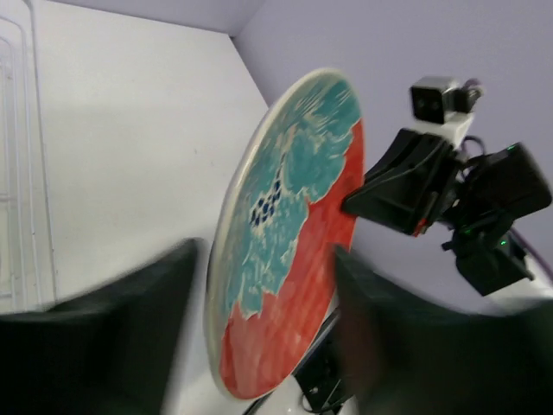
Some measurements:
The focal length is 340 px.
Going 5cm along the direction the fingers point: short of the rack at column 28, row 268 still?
Yep

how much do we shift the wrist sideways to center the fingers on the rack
Maybe 27.1cm left.

